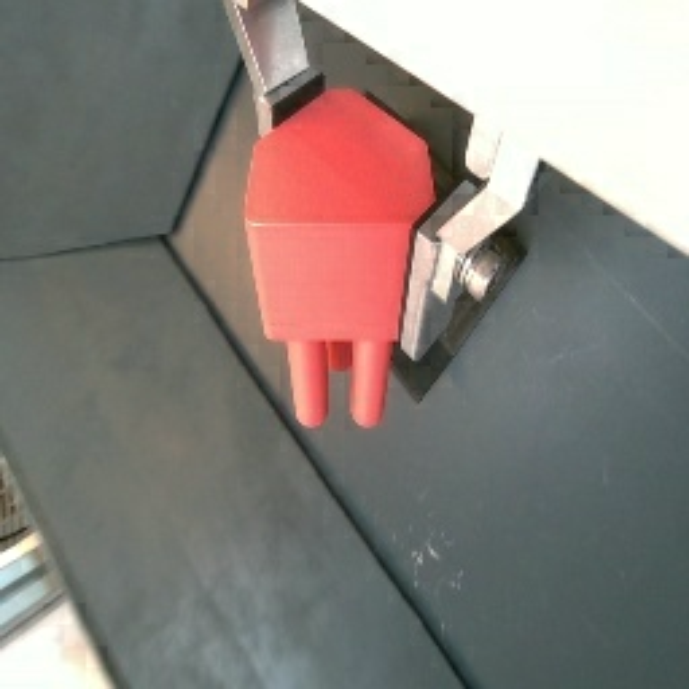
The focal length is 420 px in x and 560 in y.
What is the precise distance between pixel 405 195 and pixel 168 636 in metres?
0.35

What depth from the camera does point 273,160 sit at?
12.1cm

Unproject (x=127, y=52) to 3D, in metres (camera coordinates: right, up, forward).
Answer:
(-0.181, 0.190, 0.360)

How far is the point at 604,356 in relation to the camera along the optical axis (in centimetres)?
28.0

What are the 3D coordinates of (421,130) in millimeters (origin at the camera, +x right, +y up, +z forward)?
(64, 122, 318)

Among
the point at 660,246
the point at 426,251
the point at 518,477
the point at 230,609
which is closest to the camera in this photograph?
the point at 426,251

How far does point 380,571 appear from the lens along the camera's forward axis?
36.8 centimetres

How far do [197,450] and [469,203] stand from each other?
0.35 m

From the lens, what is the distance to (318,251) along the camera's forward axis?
0.12 meters

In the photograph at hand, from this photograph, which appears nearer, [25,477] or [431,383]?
[431,383]

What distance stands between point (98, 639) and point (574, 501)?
38.5 centimetres

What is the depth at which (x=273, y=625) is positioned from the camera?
0.35 m

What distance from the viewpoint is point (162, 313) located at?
42.6 cm

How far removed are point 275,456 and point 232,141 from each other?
0.23 metres

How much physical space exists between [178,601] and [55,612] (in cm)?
16.2

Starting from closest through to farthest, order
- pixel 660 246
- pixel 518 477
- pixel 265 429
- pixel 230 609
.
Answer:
pixel 660 246 → pixel 518 477 → pixel 230 609 → pixel 265 429

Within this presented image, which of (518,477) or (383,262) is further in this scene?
(518,477)

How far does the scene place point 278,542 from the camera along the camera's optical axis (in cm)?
36.8

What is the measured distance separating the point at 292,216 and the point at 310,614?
31.2cm

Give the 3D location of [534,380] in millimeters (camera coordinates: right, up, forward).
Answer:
(143, -20, 302)

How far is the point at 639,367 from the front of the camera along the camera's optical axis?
0.27m

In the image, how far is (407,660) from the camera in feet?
1.14

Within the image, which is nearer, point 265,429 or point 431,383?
point 431,383
